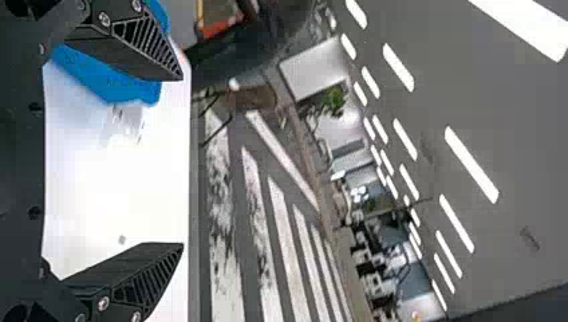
distance camera to pixel 316,82 - 7.83 meters.
farther of pixel 319,250 and pixel 515,57 - Pixel 319,250.
camera range gap pixel 464,65 over pixel 197,179 - 1.06 meters.
depth reading for pixel 527,277 - 3.45 meters.
viewer distance to pixel 494,157 - 3.31 meters.
